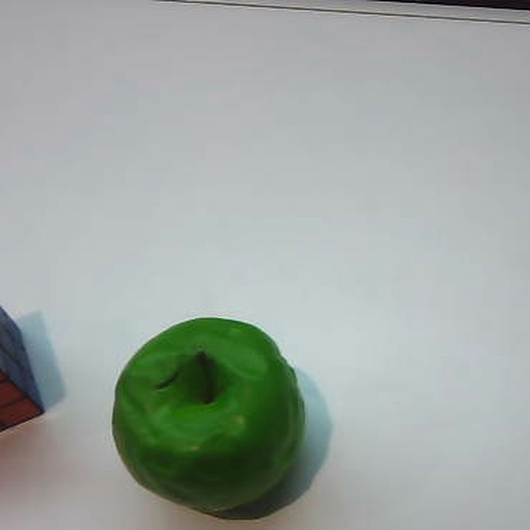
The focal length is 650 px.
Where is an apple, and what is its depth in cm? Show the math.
Location: (208, 421)
Endpoints: (128, 469), (287, 363)
Span in pixels = sqrt((287 - 128)**2 + (469 - 363)**2) = 191 px
Real span ~ 7.5 cm
Distance from the camera = focal length * real span / span in pixels = 650 * 7.5 / 191 = 25.5 cm
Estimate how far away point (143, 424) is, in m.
0.250
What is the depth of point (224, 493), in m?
0.254
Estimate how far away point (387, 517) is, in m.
0.297
